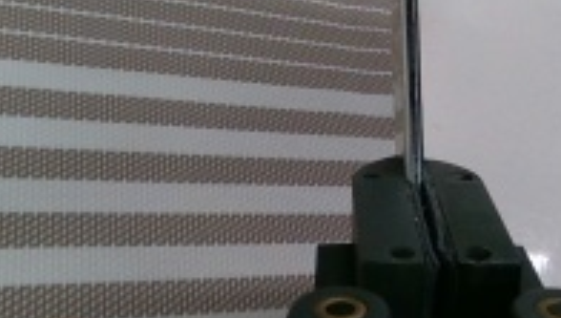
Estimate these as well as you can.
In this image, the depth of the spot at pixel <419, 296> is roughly 3.0 in.
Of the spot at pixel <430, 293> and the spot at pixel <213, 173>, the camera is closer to the spot at pixel <430, 293>.
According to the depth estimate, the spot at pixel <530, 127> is 6.1 in from the camera.
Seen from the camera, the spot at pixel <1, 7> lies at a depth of 9.1 in.
